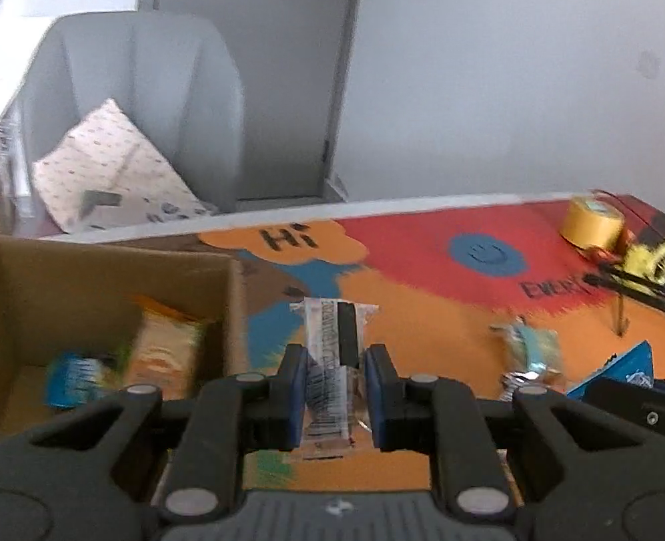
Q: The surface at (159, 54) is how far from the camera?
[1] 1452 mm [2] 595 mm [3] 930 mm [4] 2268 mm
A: 3
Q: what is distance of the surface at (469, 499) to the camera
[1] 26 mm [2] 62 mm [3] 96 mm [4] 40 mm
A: 2
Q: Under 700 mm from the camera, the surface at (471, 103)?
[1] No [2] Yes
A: 1
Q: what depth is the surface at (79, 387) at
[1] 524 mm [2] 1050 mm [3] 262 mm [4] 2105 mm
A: 3
